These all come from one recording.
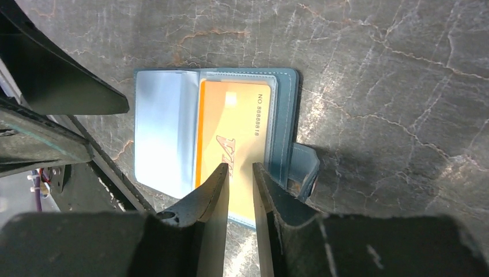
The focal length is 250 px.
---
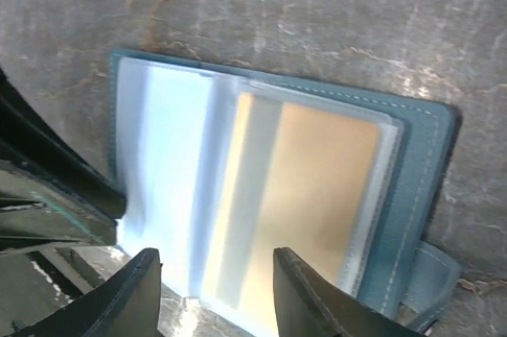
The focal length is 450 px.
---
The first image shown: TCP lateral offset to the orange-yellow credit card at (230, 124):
0.7 centimetres to the left.
